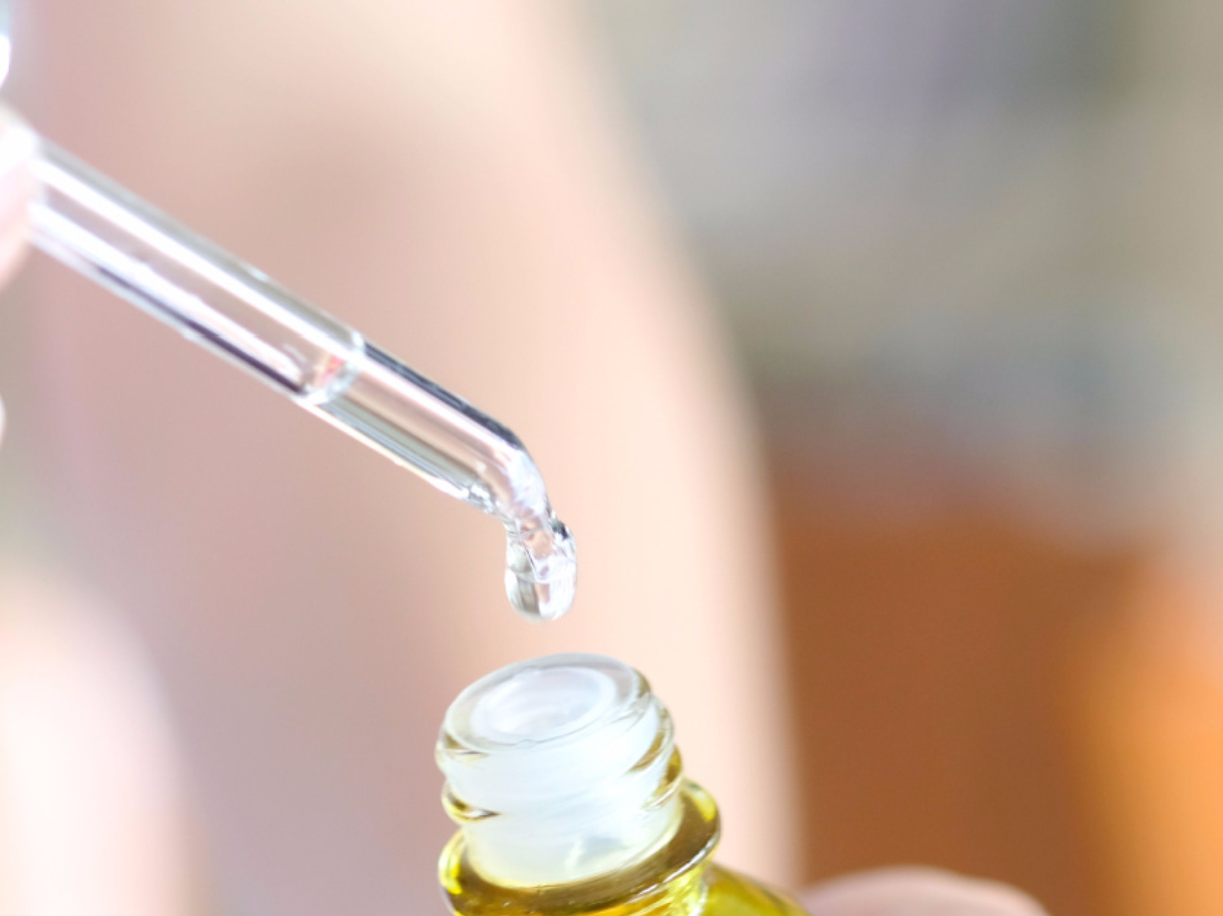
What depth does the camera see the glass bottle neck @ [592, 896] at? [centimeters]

22.0

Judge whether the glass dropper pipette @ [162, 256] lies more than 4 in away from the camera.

yes

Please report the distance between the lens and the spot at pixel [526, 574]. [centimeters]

22.8

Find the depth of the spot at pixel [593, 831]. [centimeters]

21.9

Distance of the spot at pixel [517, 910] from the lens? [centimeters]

22.2

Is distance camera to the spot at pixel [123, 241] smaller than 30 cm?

yes

